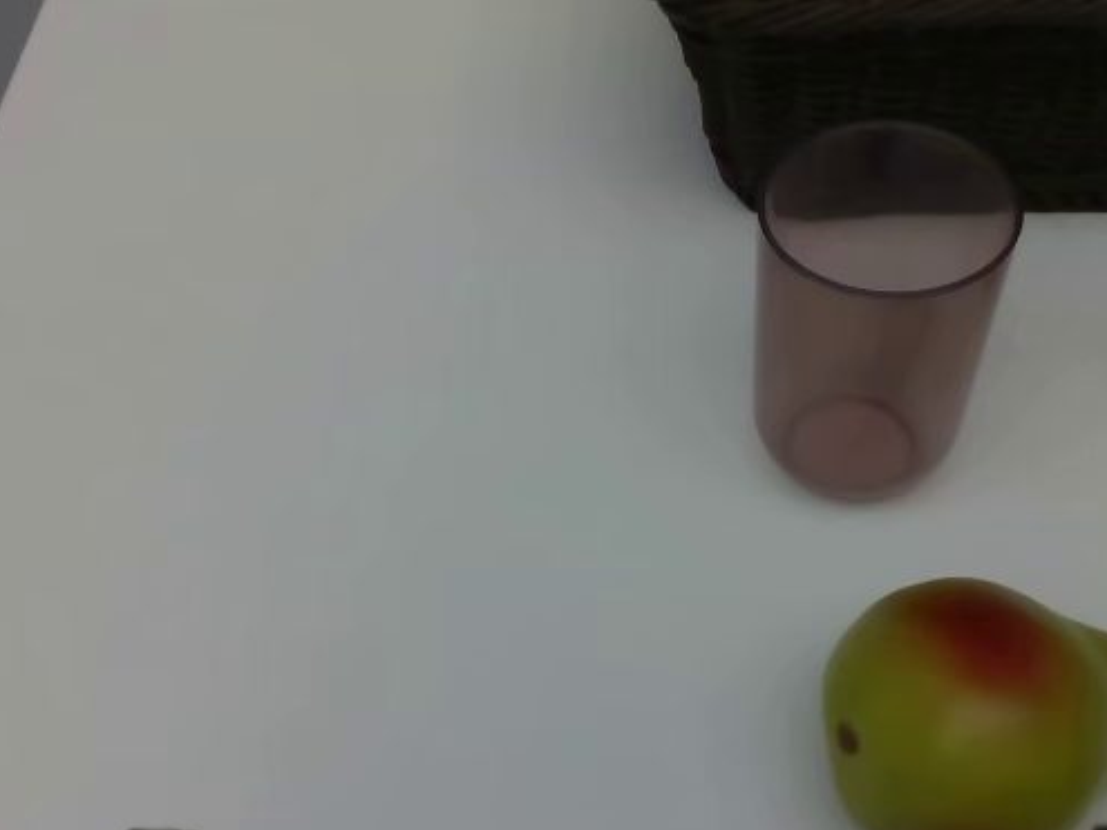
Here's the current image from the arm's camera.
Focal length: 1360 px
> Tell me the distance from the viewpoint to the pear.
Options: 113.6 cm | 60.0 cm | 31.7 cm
31.7 cm
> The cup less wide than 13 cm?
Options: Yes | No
Yes
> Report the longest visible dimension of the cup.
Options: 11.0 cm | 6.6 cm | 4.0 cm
11.0 cm
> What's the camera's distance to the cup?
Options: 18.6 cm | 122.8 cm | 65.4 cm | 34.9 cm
34.9 cm
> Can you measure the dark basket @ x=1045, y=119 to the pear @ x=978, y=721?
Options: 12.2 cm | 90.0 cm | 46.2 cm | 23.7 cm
23.7 cm
